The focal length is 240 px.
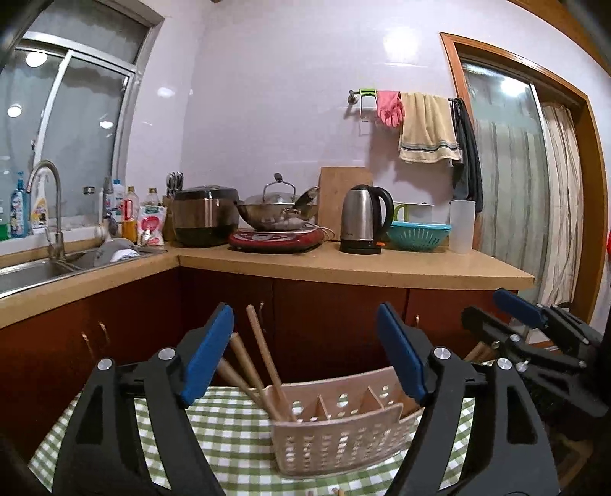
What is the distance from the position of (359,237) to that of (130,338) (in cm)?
79.8

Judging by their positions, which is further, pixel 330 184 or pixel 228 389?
pixel 330 184

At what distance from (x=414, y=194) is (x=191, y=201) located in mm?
989

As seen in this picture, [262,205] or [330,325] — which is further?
[262,205]

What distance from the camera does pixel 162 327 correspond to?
64.6 centimetres

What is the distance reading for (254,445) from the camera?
9.94 inches

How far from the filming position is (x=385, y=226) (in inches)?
28.74

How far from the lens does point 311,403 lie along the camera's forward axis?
23.8 centimetres

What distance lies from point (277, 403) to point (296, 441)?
0.050m

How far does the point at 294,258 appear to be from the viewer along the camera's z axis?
0.714m

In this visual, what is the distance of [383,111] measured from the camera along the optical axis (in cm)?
89.3

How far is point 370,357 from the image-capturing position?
605 millimetres

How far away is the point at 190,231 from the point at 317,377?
694mm

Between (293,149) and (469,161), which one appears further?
(293,149)

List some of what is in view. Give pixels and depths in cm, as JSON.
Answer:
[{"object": "chopsticks", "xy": [268, 360], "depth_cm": 22.7}, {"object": "basket", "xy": [335, 435], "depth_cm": 18.1}]

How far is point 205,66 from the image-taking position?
1.228 meters

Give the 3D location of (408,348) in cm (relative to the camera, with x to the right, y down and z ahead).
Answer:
(3.9, 3.9, 7.9)

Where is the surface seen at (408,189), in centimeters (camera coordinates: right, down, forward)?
(49.2, -27.7, 103.9)
